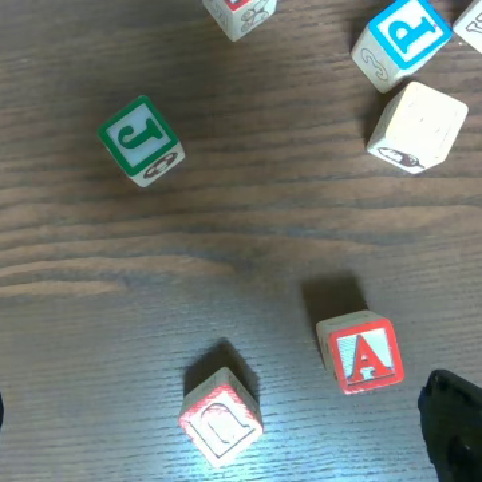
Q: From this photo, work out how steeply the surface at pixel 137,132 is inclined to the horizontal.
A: About 0°
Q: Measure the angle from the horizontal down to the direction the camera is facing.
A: About 87°
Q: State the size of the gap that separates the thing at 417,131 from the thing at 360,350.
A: About 74 mm
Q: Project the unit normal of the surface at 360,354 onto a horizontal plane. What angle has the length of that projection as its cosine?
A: About 89°
